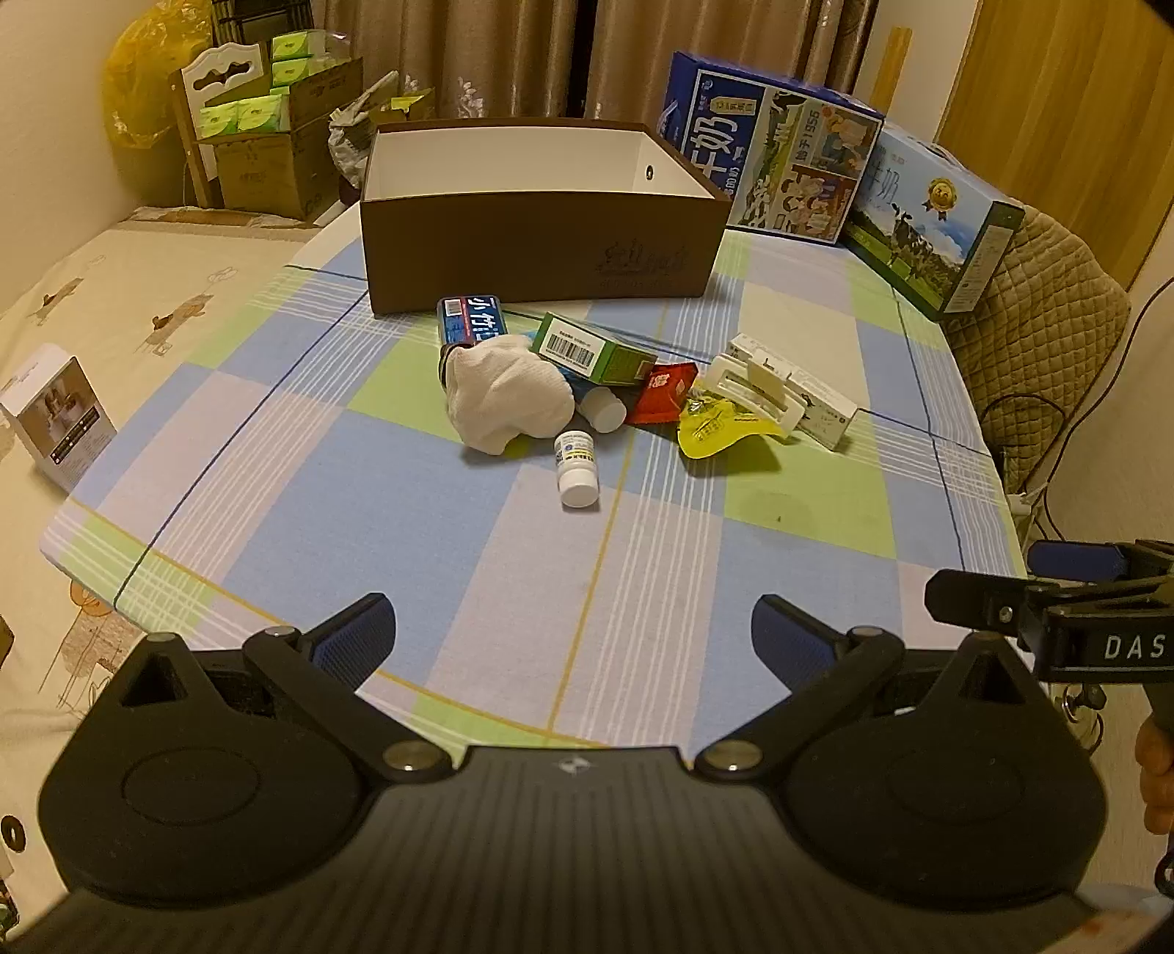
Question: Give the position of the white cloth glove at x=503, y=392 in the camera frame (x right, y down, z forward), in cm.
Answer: (-4.4, -4.6, 34.3)

